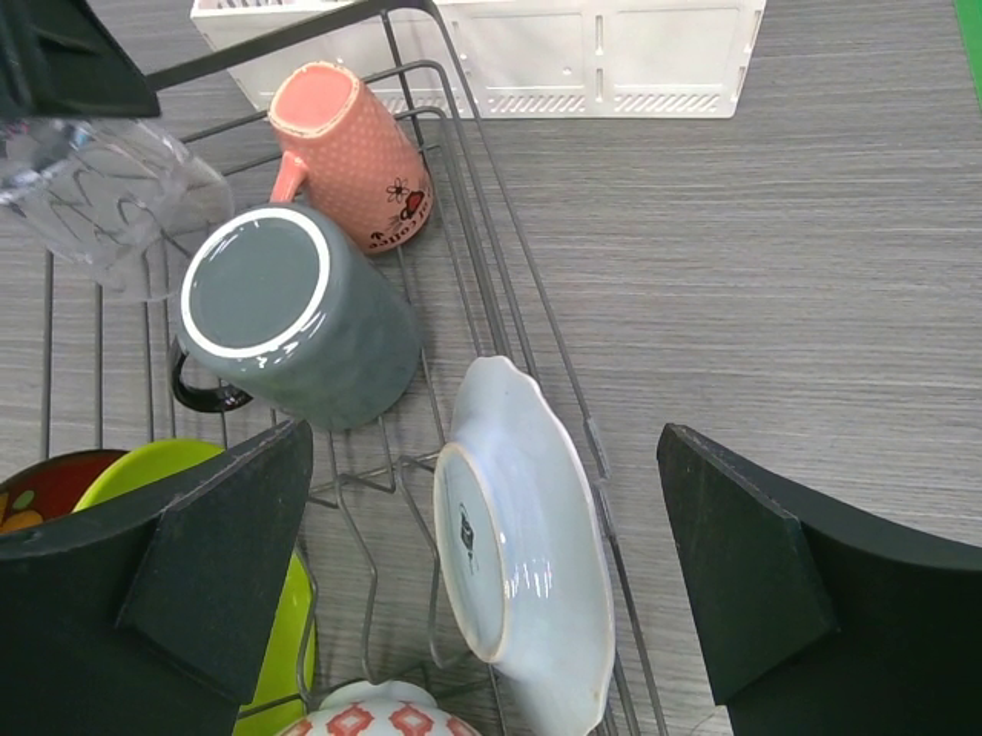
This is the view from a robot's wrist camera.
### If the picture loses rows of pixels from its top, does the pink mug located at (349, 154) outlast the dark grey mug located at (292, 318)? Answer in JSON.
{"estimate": "no"}

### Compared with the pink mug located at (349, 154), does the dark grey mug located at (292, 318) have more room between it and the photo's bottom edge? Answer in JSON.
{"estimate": "no"}

